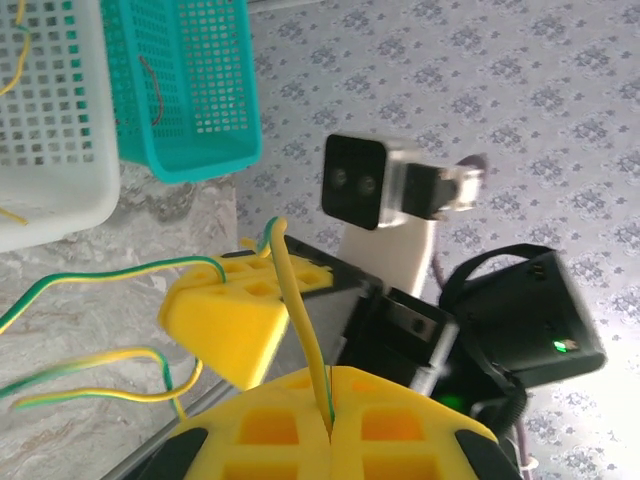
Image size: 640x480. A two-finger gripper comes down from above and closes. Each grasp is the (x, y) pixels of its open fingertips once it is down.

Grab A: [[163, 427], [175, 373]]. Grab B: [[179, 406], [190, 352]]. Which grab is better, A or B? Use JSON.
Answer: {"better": "B", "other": "finger_hits_object"}

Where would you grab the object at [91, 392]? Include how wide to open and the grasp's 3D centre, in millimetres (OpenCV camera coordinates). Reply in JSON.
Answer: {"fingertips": [[181, 414], [192, 343]], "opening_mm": 68, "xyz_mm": [-138, 138, 391]}

